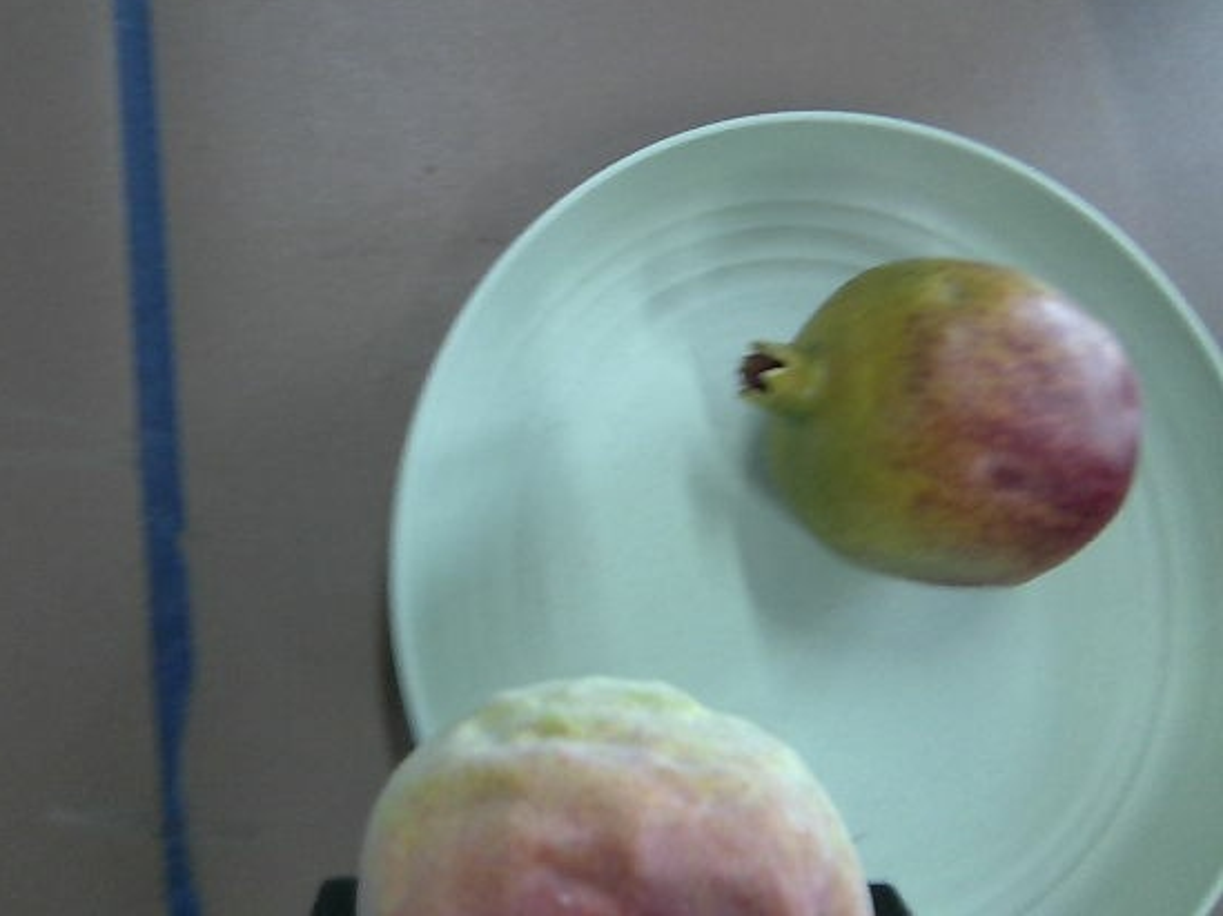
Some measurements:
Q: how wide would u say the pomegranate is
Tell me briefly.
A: About 0.08 metres.
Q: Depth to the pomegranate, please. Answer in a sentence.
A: Its depth is about 0.21 metres.
